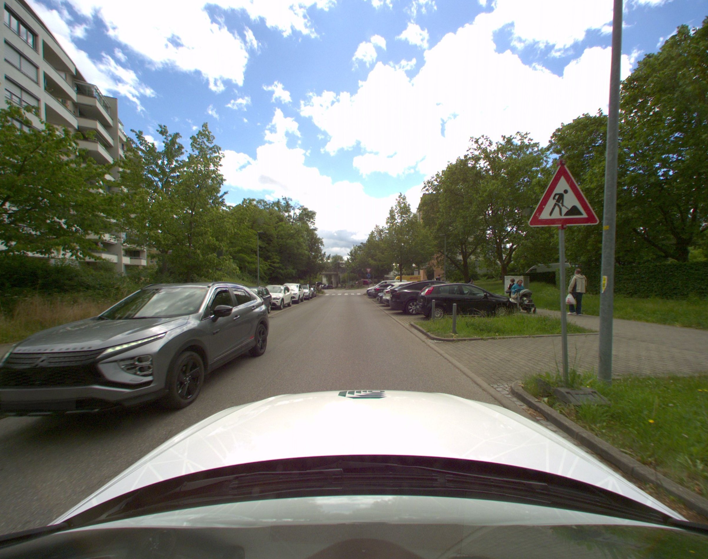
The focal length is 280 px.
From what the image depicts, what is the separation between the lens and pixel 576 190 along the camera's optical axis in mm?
3473

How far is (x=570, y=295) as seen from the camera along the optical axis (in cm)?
1095

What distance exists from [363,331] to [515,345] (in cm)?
436

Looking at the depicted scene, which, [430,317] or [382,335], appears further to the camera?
[430,317]

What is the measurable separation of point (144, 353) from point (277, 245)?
1485 inches

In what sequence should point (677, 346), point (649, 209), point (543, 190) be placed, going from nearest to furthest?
point (543, 190), point (677, 346), point (649, 209)

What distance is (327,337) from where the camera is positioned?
8.31 metres

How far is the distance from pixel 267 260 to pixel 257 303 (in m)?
30.8

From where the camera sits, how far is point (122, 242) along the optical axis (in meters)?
13.9

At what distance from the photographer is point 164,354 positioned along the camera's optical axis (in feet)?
11.6

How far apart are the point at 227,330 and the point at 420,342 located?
4633 millimetres

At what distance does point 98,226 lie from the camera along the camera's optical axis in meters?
8.78

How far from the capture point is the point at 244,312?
5.65 metres

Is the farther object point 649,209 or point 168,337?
point 649,209

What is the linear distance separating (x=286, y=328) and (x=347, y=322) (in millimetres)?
2489

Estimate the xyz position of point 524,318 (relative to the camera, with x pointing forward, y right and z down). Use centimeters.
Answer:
(881, 533, 122)

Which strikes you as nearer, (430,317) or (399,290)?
(430,317)

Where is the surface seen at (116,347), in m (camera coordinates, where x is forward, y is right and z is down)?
(3.45, -2.87, 0.81)

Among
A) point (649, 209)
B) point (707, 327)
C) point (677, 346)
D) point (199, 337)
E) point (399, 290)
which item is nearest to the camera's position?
point (199, 337)

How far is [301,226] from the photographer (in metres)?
36.2

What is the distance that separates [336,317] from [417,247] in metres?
12.1

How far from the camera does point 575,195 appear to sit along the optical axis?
3.42 m

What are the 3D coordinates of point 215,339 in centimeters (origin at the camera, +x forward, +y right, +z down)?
(450, -218, 94)
